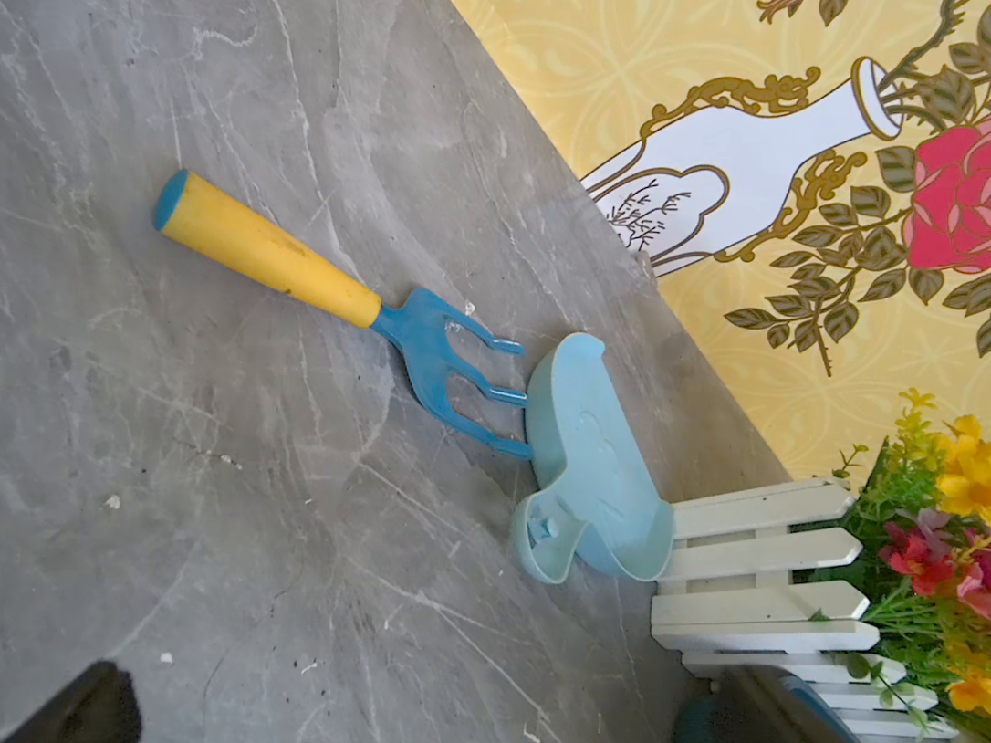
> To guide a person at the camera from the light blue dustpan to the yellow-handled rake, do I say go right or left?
left
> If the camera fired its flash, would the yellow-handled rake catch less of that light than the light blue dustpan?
no
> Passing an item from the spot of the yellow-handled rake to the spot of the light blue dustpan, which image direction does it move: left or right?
right
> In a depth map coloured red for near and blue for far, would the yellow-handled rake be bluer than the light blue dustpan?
no
